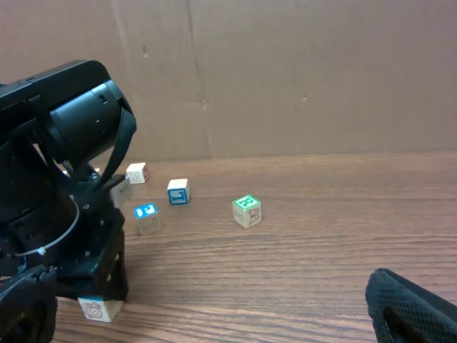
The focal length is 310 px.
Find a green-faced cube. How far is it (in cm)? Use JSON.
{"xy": [247, 205], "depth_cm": 41.6}
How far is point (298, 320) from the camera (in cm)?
28.6
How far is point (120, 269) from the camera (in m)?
0.305
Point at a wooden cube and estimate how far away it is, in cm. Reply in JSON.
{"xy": [101, 310], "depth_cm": 29.5}
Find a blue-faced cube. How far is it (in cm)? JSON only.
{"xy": [179, 191], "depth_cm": 48.8}
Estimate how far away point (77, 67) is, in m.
0.215
